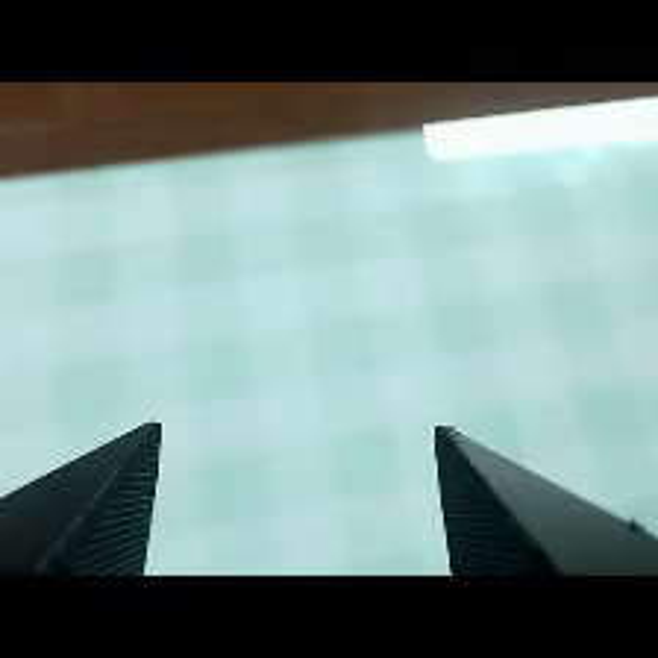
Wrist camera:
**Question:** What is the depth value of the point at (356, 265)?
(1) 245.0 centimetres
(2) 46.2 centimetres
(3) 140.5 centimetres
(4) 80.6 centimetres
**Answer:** 2

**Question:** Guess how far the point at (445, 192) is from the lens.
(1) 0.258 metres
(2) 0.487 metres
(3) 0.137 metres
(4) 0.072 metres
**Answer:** 2

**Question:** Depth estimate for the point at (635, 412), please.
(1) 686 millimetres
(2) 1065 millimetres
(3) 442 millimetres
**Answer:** 3

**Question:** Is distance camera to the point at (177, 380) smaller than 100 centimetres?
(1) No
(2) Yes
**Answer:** 2

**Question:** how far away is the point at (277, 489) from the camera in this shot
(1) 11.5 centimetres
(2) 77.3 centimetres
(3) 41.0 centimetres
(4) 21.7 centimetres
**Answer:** 3

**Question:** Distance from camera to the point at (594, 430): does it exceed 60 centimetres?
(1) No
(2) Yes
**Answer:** 1

